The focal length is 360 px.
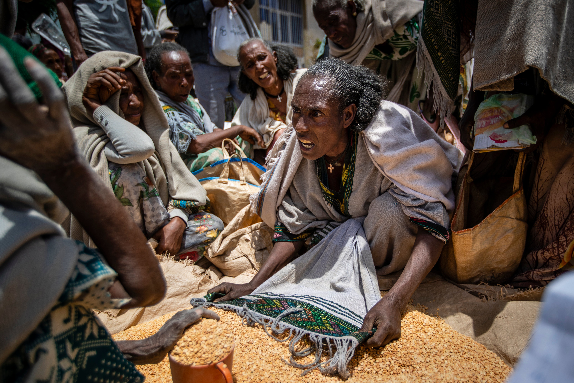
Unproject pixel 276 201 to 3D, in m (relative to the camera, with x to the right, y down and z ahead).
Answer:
(-0.08, 0.08, 2.93)

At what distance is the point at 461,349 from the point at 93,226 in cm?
187

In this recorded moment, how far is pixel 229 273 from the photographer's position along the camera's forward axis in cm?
306

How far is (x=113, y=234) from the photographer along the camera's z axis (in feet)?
3.41

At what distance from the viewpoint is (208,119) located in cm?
423

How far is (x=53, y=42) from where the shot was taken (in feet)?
14.3

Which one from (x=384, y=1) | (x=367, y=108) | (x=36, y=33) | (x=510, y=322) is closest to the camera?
(x=510, y=322)

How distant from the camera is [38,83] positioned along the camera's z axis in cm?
80

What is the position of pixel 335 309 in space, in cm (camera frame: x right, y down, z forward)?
(29, 70, 216)

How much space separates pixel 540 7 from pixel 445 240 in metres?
1.35

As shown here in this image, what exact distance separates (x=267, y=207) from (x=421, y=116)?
2.08m

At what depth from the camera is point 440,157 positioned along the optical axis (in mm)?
2467

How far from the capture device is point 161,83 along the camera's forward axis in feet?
12.2

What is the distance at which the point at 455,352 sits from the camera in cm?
190

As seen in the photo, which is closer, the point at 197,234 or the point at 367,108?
the point at 367,108

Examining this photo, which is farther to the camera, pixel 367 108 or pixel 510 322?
pixel 367 108

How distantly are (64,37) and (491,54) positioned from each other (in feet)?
15.7

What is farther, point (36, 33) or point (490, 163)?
point (36, 33)

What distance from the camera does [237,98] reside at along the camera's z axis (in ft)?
17.7

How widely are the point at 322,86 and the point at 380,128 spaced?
48 centimetres

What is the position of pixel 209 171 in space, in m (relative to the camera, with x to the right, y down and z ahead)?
(-0.73, -0.19, 3.45)

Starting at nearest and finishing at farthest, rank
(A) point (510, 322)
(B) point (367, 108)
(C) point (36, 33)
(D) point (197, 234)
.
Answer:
(A) point (510, 322) → (B) point (367, 108) → (D) point (197, 234) → (C) point (36, 33)

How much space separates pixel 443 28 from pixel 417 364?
2.15 m
